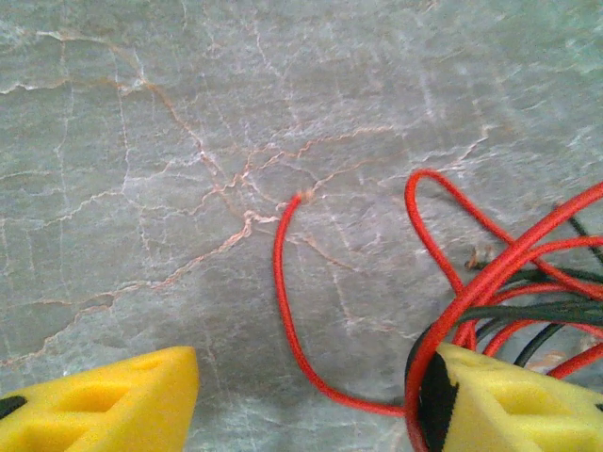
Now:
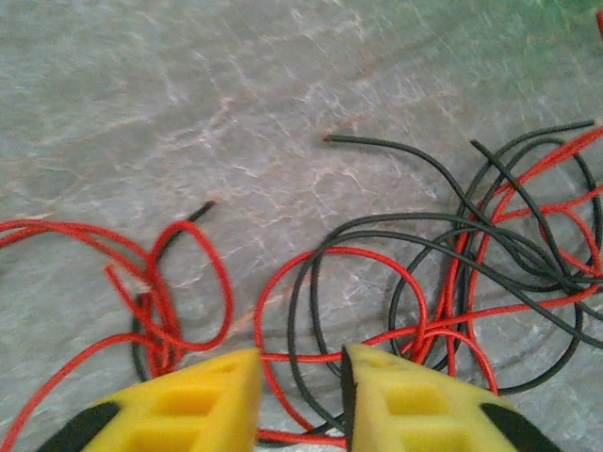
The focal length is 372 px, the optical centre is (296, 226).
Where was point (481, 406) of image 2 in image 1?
on the gripper
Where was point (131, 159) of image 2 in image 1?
[377, 174]
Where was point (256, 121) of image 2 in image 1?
[516, 159]
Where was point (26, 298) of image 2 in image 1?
[239, 314]
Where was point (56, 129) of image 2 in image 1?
[302, 122]
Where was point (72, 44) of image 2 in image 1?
[333, 31]
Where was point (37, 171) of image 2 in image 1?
[274, 166]
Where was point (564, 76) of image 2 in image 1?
out of view
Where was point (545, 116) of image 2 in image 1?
out of view
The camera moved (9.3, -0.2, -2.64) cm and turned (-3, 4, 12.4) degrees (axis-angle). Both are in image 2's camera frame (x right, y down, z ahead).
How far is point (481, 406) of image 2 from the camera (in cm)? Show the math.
Same point in image 1: it moves with the camera, so can't triangulate
Depth by eye ≈ 6.2 cm
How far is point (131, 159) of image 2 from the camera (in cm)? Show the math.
Same point in image 1: (377, 174)
Lens distortion: small
Corrected for the turn = (377, 174) rotated by (3, -4, -12.4) degrees = (336, 141)
Shift in x = 336 − 131 = 205 px
Pixels from centre = 336 − 296 = 40 px
Depth = (focal length × move right − pixels from centre × move ahead) / shift = (372 × 9.3 − 40 × (-2.64)) / 205 = (3459.6 − (-105.6)) / 205 = 3565.2 / 205 = 17.4 cm
